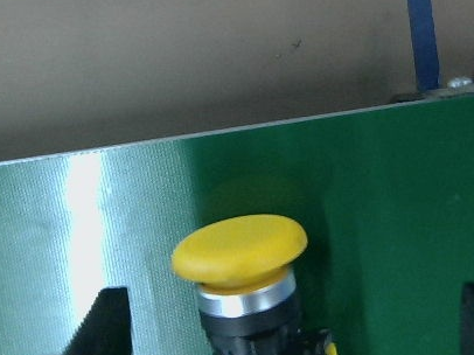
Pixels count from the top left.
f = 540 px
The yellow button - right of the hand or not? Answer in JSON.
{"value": false}
